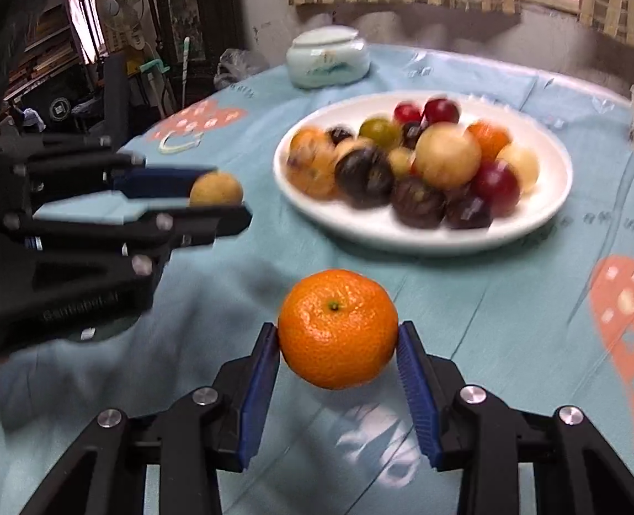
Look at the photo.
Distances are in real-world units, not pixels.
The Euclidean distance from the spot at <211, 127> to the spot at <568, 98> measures 53.8 cm.
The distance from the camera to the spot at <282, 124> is 39.2 cm.
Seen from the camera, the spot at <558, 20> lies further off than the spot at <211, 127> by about 18.9 cm.
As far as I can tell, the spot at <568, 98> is 37.1 cm from the camera.
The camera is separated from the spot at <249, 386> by 8.4 cm.
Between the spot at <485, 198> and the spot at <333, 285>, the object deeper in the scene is the spot at <485, 198>.
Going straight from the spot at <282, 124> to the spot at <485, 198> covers 27.3 cm.
